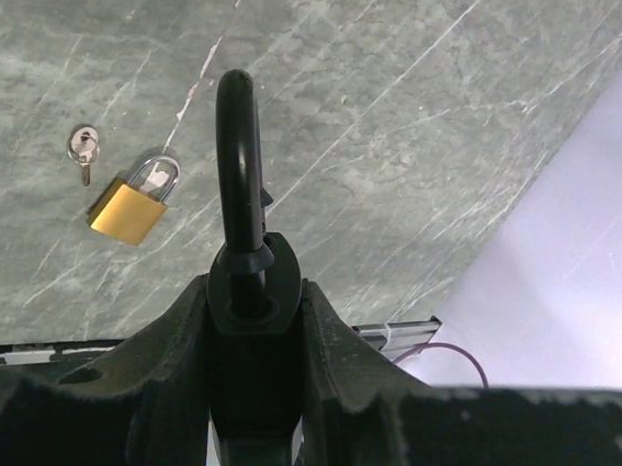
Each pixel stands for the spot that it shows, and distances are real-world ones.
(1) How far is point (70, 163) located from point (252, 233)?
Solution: around 17.6cm
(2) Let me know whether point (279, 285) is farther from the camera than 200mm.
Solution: no
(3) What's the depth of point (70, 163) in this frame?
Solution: around 23.5cm
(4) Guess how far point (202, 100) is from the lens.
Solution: around 26.4cm
